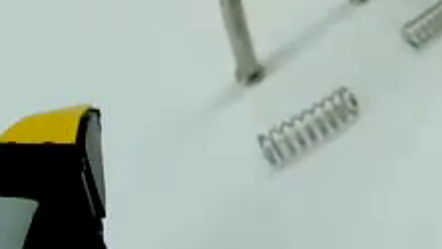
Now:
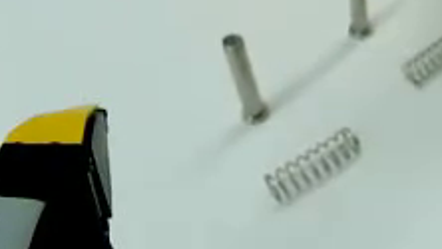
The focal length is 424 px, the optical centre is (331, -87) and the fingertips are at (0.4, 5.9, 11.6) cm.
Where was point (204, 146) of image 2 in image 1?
[197, 108]
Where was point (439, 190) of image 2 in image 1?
[439, 155]
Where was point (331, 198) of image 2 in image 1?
[328, 161]
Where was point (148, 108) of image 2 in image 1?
[140, 71]
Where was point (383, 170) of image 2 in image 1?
[381, 133]
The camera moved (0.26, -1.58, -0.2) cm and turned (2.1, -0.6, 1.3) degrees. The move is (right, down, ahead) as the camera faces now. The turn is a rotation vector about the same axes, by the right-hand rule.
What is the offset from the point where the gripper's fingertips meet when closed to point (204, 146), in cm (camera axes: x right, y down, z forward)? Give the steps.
Match in image 1: (197, 108)
Lens distortion: too large to triangulate
Depth by eye: about 20.0 cm
Right of the camera: about -7.0 cm
Down from the camera: about 12.8 cm
Offset = (right, down, depth) - fingertips = (-7.0, 12.8, 20.0) - (0.4, 5.9, 11.6) = (-7.4, 6.9, 8.4) cm
Between the fingers? no
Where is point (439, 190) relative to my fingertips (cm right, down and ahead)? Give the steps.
Match in image 1: (439, 155)
Lens distortion: too large to triangulate
Depth by eye: about 16.5 cm
Right of the camera: about 5.1 cm
Down from the camera: about 13.1 cm
Offset = (right, down, depth) - fingertips = (5.1, 13.1, 16.5) - (0.4, 5.9, 11.6) = (4.7, 7.2, 4.9) cm
Between the fingers? no
